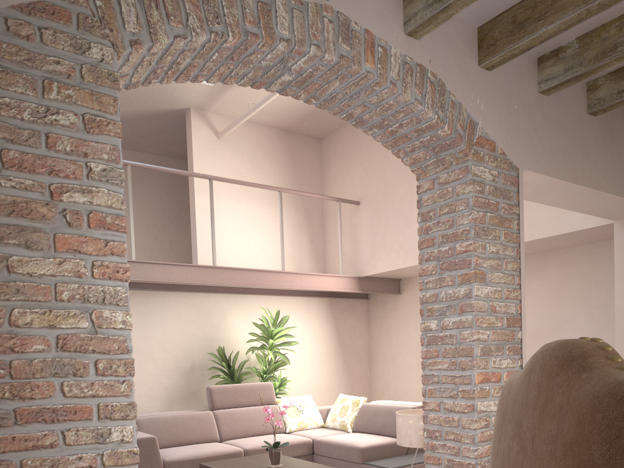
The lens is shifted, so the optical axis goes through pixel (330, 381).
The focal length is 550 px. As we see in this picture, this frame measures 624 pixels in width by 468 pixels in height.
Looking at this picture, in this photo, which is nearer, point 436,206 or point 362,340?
point 436,206

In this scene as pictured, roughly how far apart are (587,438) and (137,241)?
27.1 feet

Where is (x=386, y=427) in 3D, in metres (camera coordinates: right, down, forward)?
(0.56, 0.46, 5.56)

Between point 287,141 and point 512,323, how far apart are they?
5477 mm

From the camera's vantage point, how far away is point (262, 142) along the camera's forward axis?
723 cm

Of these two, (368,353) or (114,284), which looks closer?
(114,284)

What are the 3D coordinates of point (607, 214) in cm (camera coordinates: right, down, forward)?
(214, -129, 427)

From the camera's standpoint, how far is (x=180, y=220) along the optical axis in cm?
836

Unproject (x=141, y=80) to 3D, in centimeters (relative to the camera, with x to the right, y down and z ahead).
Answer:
(-75, -118, 217)

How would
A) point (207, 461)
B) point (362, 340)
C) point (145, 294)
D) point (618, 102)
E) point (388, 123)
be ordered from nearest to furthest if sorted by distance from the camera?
point (388, 123), point (618, 102), point (207, 461), point (145, 294), point (362, 340)

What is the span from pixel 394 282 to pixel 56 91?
6.12 metres

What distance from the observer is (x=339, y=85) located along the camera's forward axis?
2550 millimetres

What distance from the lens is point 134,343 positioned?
6202mm

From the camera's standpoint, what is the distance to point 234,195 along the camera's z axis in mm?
6999

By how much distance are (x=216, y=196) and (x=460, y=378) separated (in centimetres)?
496

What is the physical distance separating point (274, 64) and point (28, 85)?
1.07 meters

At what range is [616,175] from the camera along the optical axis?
12.3 feet

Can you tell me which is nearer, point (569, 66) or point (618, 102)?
point (569, 66)

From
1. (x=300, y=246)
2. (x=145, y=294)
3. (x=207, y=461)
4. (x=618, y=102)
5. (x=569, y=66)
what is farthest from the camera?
(x=300, y=246)

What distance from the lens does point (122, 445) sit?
1.86 m

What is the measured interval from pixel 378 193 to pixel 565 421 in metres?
6.65

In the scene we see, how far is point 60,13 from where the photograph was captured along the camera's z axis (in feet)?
5.63

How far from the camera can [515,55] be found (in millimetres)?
2797
